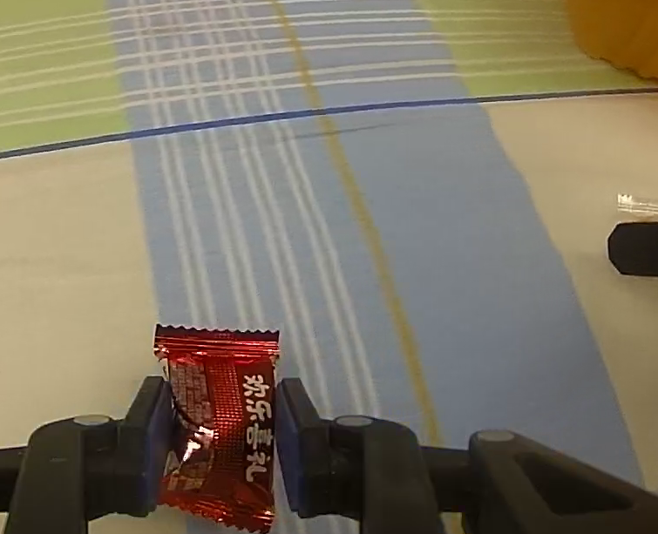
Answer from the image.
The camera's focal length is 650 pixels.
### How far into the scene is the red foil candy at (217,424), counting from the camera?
Maybe 15.3 cm.

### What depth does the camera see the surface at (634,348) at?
About 22.2 cm from the camera.

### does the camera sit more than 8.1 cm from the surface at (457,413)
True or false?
True

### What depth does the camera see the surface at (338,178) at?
About 24.0 cm from the camera.

